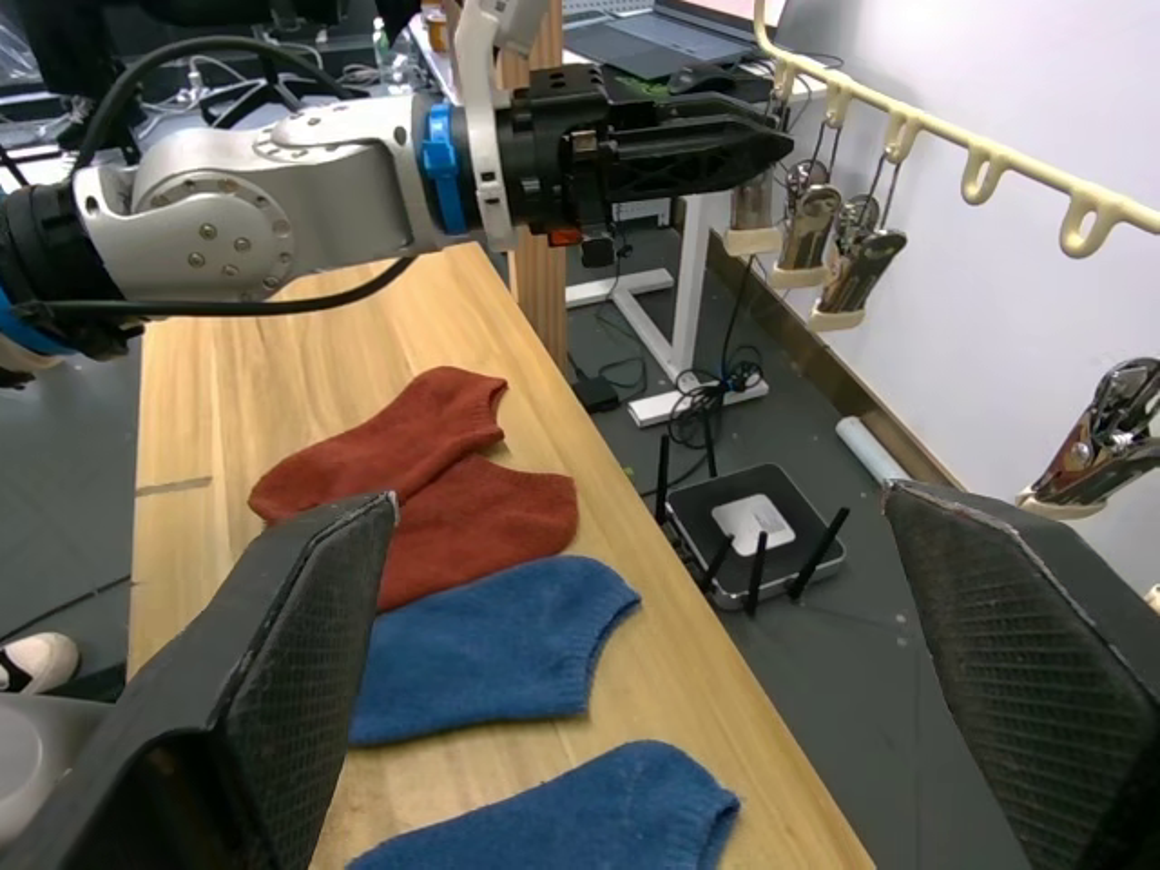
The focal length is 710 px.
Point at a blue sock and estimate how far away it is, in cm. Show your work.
Position in the image: (501, 647)
Edges: (481, 581), (502, 719)
Span in pixels = sqrt((502 - 481)^2 + (719 - 581)^2) = 140 px
Physical span ≈ 7.7 cm
Depth = focal length * physical span / span in pixels = 710 * 7.7 / 140 = 39.0 cm
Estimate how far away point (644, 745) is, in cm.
33.2
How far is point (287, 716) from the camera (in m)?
0.07
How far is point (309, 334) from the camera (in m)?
0.59
